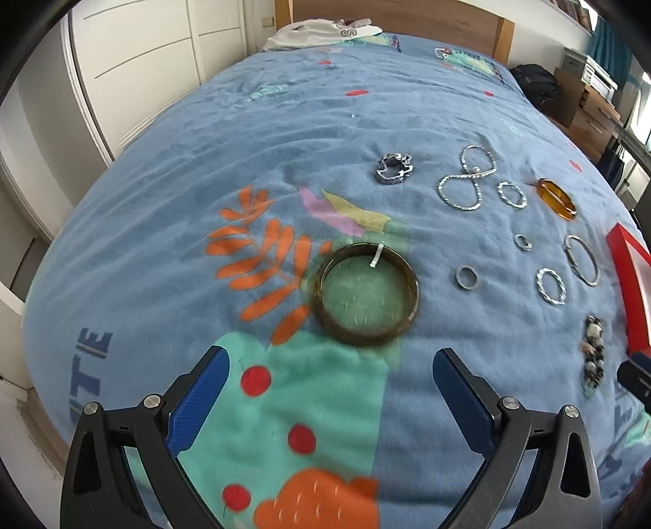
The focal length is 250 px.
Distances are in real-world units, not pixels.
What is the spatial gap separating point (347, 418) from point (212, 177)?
0.856ft

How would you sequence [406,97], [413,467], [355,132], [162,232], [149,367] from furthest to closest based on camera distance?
[406,97], [355,132], [162,232], [149,367], [413,467]

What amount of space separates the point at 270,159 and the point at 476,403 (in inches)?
10.81

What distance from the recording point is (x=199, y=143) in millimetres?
288

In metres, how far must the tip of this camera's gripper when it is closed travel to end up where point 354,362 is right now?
0.03

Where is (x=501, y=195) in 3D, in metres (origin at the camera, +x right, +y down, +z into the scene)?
(0.197, -0.093, 0.226)

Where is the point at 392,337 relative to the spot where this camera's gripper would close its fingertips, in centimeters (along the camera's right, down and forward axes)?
(4.0, 0.4, 2.4)

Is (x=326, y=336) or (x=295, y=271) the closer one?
(x=326, y=336)

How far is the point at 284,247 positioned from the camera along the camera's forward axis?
19.1cm

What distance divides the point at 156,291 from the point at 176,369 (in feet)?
0.24

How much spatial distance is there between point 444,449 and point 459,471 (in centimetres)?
2.1

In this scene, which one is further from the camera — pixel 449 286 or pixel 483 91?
pixel 483 91

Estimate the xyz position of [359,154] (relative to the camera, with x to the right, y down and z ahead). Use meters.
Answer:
(0.032, -0.134, 0.251)

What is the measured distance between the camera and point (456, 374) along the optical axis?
0.08m

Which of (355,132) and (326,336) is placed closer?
(326,336)

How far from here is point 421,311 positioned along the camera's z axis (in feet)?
0.54

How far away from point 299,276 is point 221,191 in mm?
134

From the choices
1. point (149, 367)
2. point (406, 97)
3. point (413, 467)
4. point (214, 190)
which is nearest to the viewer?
point (413, 467)

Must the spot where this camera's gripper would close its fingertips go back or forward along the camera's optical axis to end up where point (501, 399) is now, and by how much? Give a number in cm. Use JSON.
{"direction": "back", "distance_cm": 6.9}

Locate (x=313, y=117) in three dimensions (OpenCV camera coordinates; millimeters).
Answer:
(-23, -223, 300)

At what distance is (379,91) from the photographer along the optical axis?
0.38 m

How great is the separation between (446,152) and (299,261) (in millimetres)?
232

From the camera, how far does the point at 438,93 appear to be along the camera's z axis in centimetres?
41.6

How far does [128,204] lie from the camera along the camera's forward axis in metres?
0.23

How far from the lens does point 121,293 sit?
6.85 inches

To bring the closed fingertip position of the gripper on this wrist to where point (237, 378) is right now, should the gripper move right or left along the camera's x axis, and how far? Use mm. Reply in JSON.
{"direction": "left", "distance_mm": 61}

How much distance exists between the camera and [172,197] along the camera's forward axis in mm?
230
